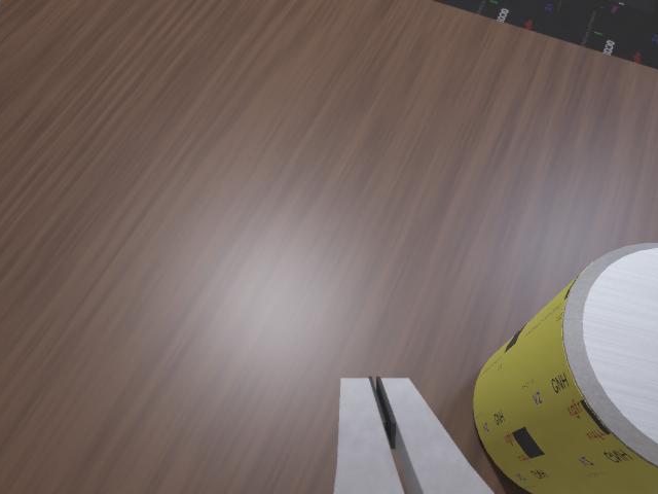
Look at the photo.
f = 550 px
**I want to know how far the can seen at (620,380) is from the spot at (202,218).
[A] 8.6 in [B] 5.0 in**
A

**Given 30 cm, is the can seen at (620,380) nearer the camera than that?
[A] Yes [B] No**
A

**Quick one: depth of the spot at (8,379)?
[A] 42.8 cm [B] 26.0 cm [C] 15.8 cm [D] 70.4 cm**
B

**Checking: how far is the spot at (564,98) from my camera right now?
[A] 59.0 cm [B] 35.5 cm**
B

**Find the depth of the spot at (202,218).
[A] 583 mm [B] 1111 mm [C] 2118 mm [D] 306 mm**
D

